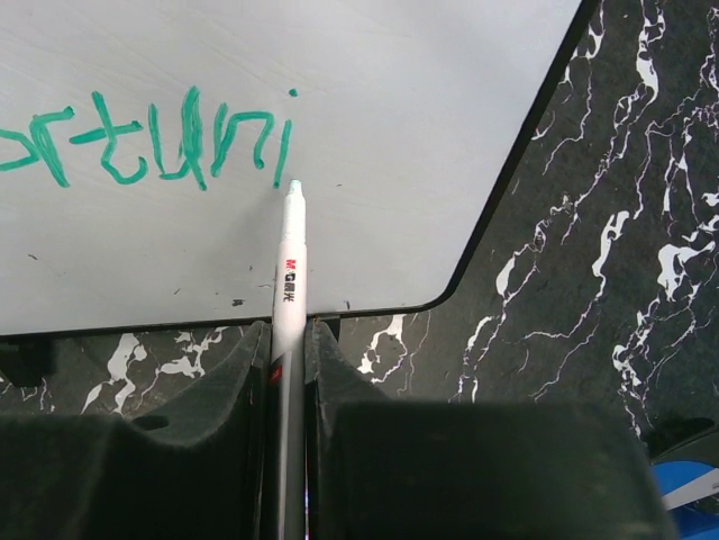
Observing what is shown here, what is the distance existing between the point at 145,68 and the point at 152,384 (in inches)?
7.15

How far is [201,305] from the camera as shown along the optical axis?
0.238 metres

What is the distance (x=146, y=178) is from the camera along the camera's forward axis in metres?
0.174

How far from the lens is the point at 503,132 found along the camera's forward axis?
0.191 meters

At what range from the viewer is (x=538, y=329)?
1.084 feet

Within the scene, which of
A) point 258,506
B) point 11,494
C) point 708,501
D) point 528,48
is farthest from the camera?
point 708,501

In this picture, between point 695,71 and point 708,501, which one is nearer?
point 708,501

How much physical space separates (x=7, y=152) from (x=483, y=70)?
0.537 ft

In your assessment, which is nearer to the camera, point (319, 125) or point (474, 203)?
point (319, 125)

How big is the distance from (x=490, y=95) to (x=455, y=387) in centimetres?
19.2

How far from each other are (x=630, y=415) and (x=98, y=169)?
1.162 feet

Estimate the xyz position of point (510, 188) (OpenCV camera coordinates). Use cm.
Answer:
(9.9, -5.4, 33.3)

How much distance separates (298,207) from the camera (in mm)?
164

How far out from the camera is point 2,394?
0.243 metres

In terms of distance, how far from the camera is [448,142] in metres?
0.189

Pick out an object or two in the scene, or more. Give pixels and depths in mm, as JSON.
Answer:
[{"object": "white marker", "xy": [290, 264], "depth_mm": 146}, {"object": "lettering", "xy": [108, 137], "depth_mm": 158}]

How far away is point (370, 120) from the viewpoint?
0.575 feet

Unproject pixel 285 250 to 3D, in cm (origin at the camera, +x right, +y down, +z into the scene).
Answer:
(-2.3, -0.6, 14.8)
